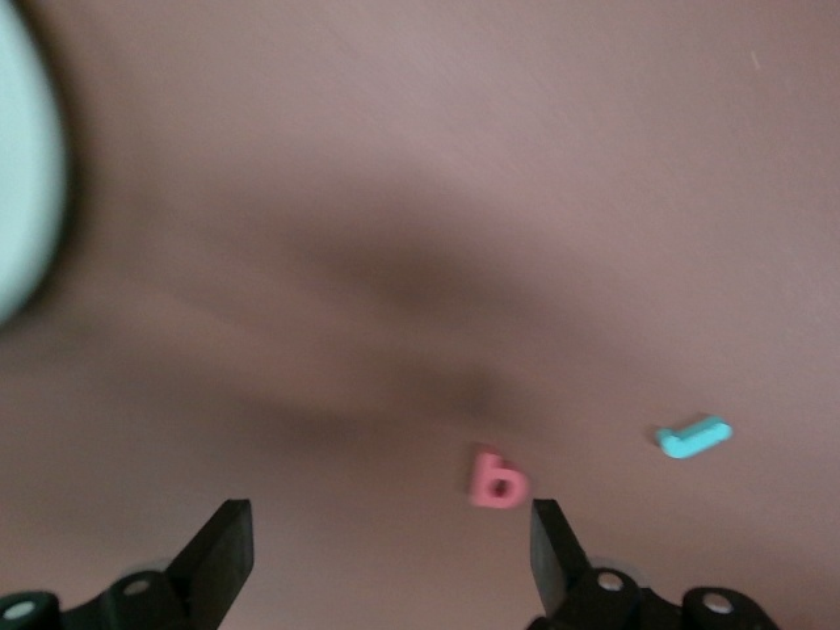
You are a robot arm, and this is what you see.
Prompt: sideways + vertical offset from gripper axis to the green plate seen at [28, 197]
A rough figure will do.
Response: It's 6 inches to the left and 4 inches up.

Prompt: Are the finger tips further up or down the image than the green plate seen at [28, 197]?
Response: In the image, the finger tips appear further down.

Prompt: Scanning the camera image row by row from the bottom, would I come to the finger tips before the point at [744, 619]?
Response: No.

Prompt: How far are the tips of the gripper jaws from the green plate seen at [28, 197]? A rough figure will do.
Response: My estimate: 8 inches.

